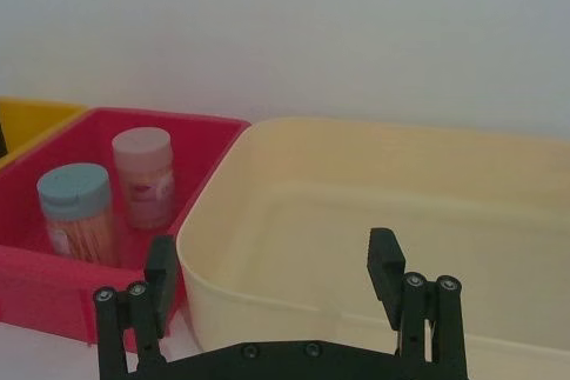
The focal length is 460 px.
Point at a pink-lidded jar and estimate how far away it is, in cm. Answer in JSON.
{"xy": [141, 150], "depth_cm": 37.2}
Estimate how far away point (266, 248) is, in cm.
38.2
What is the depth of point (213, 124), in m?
0.452
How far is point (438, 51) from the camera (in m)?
0.446
